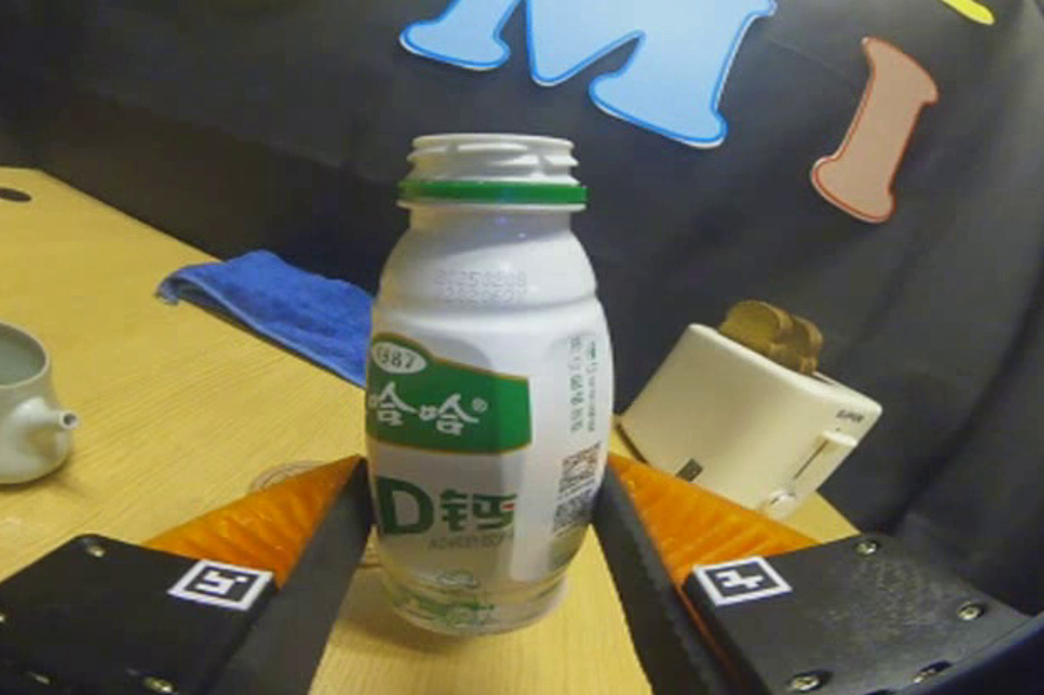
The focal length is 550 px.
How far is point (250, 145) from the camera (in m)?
0.558
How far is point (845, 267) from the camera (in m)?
0.482
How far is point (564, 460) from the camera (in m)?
0.113
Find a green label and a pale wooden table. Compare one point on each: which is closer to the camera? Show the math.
Green label: at (487, 407), depth ≈ 10.4 cm
Pale wooden table: at (138, 407), depth ≈ 22.7 cm
Depths: 10.4 < 22.7
Closer to the camera: green label
